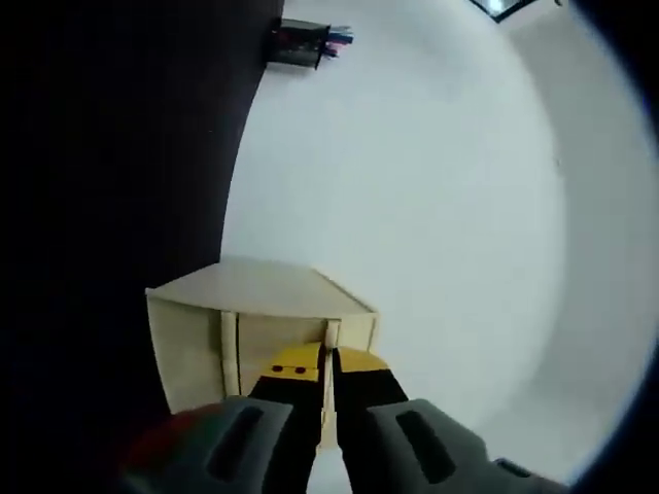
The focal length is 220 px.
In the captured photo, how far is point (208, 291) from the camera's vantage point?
124 mm

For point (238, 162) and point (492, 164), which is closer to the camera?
point (238, 162)

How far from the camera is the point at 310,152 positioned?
1.088ft

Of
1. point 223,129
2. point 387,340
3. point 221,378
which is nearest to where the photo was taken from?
point 221,378

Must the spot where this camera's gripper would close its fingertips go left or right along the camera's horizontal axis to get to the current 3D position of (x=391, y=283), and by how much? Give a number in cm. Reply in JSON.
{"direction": "right", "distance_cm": 10.8}

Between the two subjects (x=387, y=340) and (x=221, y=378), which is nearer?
(x=221, y=378)

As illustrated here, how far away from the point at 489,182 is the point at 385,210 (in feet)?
1.21

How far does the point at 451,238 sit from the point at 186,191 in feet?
1.53

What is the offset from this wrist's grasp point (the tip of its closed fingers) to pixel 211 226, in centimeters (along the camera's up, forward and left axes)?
(7.5, 10.9, 14.4)

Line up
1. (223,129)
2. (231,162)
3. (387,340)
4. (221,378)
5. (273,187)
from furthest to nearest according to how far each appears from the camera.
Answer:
(387,340)
(273,187)
(231,162)
(223,129)
(221,378)

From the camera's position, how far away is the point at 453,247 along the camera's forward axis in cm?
42.4

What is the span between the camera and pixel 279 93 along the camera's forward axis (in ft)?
1.02

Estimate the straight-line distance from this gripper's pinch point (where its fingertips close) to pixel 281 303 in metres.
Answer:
0.03

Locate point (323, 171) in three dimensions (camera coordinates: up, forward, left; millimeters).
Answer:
(124, 339, 15)

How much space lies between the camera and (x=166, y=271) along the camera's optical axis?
0.12m

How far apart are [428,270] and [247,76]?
0.46 m

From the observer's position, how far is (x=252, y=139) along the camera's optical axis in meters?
0.30

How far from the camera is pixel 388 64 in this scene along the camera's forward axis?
371mm

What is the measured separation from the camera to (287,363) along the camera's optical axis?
0.285 ft

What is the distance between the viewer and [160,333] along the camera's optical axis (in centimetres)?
9.2

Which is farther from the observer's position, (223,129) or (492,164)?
(492,164)

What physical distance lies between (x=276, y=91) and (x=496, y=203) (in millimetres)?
608

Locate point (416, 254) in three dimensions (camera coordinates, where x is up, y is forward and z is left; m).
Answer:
(-0.013, 0.394, -0.158)

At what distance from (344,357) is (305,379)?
2.7cm

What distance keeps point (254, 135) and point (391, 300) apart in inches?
14.61

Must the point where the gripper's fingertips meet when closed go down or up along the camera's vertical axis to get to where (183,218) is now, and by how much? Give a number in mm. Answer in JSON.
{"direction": "up", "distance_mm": 74}

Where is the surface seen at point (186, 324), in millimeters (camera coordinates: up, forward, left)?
(-42, 94, 80)
